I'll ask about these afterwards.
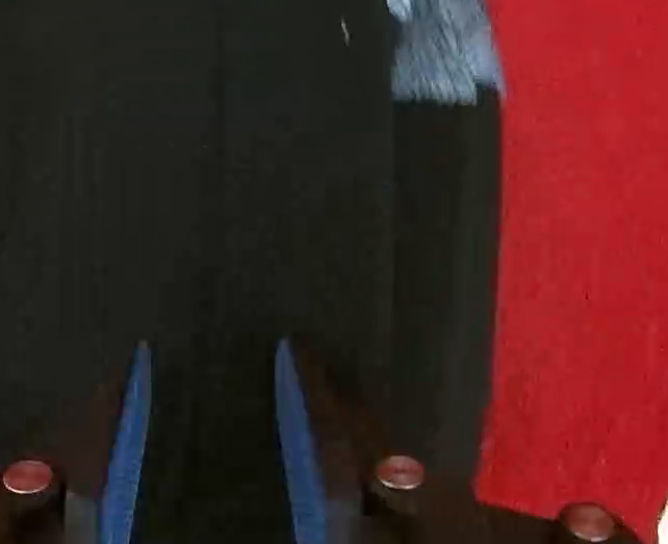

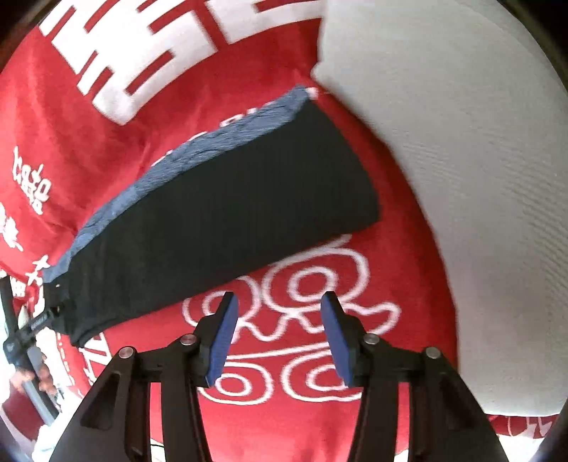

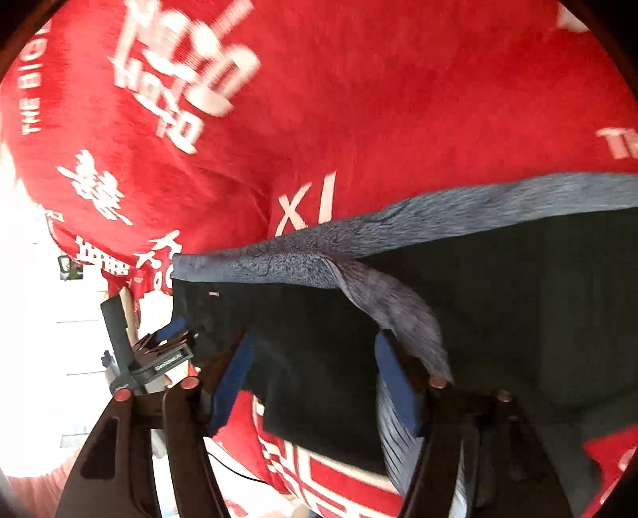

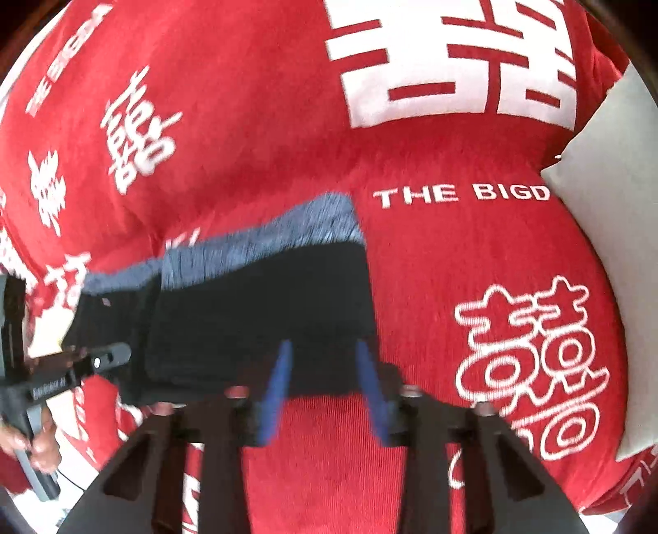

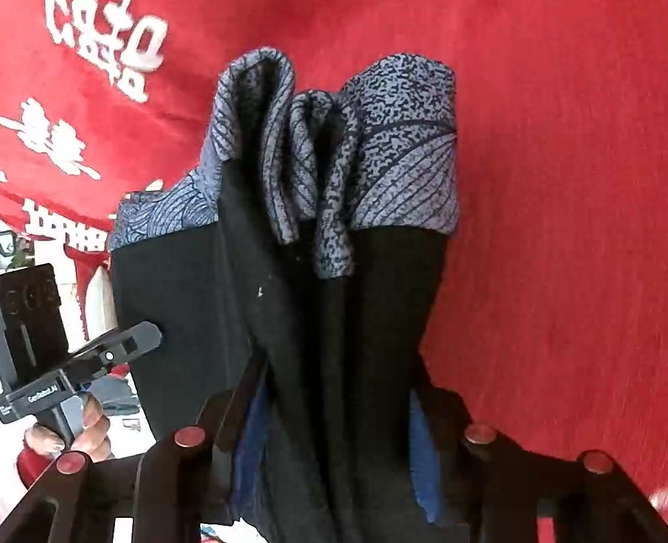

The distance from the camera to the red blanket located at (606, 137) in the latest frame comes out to 118 mm.
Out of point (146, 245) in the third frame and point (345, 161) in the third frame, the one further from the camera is point (146, 245) in the third frame.
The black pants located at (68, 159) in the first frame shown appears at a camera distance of 151 mm.
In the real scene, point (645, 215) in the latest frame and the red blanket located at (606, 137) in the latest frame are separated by 32 mm, point to point.
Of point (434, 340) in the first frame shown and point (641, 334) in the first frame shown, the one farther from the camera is point (641, 334) in the first frame shown.
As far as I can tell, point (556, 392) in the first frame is 172 mm from the camera.
